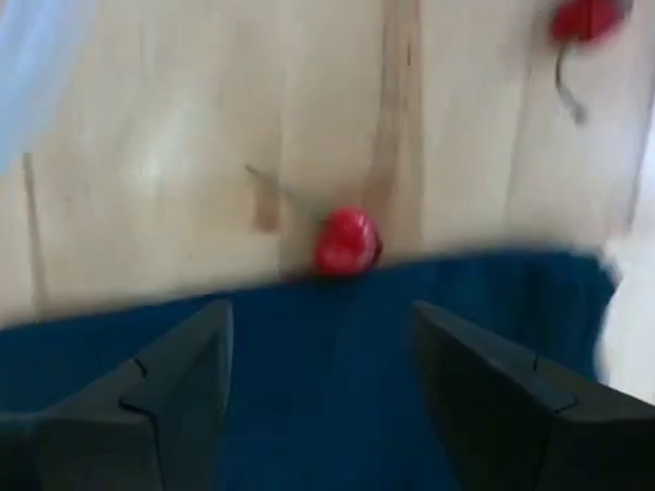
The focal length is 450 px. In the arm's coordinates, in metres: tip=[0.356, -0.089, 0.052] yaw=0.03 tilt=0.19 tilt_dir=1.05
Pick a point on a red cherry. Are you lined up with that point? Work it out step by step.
Red cherry: at (348, 253)
Spot straight below the gripper: (301, 260)
Offset right in the picture ≈ 0.015 m
Offset up in the picture ≈ 0.005 m
Picture right, in the arm's axes = (cos(yaw), sin(yaw)) = (cos(0.03), sin(0.03)) = (1.000, 0.030)
Picture up, in the arm's axes = (-sin(yaw), cos(yaw)) = (-0.030, 1.000)
Move = offset right × picture right + offset up × picture up = 0.015 × (1.000, 0.030) + 0.005 × (-0.030, 1.000) = (0.015, 0.005) m
Target = tip + move = (0.356, -0.089) + (0.015, 0.005) = (0.371, -0.084) m
Distance to move = √(0.015² + 0.005²) = 0.016 m
Lined up (within 0.02 m)? 0.016 < 0.02, so yes
